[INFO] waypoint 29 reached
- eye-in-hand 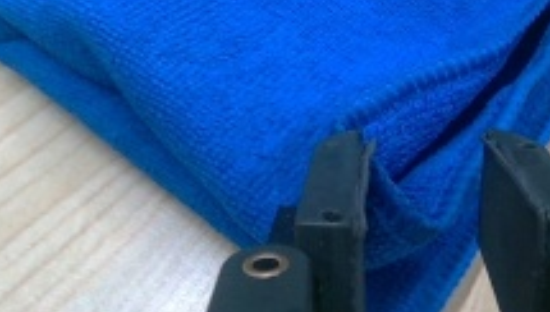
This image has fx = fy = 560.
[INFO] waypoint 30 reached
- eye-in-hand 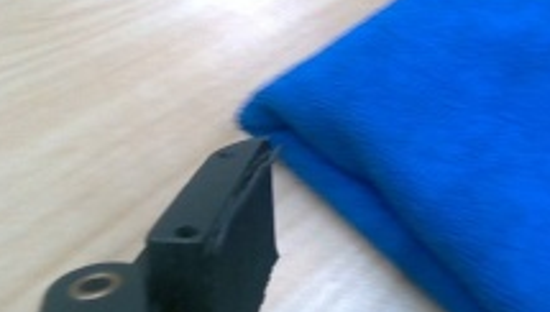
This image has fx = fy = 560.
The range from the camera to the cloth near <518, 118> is 15.5 centimetres.
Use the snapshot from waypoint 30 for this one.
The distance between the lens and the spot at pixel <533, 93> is 16.1 centimetres.
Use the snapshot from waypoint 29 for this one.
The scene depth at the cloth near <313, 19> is 15.0 centimetres.
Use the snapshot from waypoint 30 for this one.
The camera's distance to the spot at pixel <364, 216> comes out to 16.2 centimetres.
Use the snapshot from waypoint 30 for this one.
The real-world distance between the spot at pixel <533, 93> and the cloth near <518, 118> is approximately 1.3 centimetres.
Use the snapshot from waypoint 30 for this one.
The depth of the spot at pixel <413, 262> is 15.2 centimetres.
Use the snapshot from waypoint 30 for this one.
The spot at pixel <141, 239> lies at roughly 17.5 centimetres from the camera.
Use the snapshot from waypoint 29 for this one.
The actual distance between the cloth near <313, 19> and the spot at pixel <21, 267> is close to 9.4 centimetres.
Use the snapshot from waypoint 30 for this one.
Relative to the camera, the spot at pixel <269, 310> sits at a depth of 15.7 centimetres.
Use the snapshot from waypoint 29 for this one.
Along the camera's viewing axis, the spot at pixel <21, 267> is 14.1 centimetres out.
